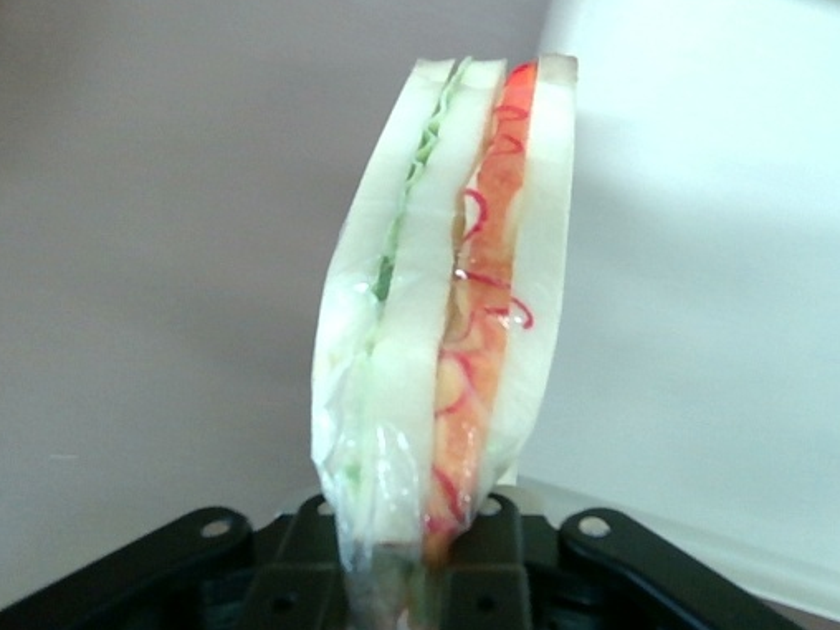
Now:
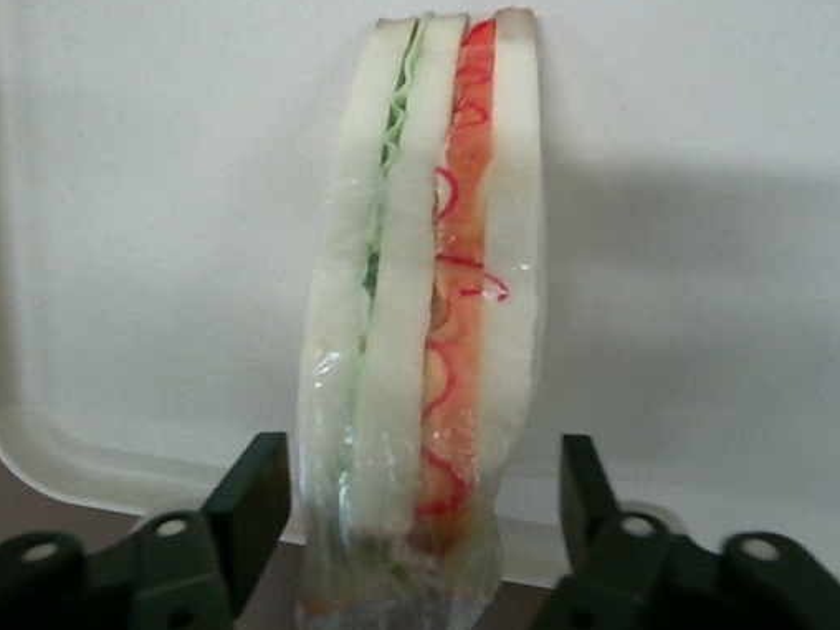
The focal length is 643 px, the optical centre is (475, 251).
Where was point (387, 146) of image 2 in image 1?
moved
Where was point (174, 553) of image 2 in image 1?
on the gripper
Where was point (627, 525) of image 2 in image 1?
on the gripper
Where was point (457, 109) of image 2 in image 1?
moved
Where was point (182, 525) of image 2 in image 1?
on the gripper
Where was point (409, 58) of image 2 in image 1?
moved
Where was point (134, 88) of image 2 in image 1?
[637, 224]
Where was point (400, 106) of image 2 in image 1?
moved
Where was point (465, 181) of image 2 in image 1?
moved
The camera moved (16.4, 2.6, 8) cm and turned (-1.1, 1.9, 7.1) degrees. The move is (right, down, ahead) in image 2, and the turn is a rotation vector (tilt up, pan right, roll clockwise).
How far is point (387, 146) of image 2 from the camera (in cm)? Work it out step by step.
Same point in image 1: it moved, so can't triangulate
Estimated depth ≈ 15.3 cm
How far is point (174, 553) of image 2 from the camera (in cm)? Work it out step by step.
Same point in image 1: it moves with the camera, so can't triangulate
Estimated depth ≈ 10.4 cm
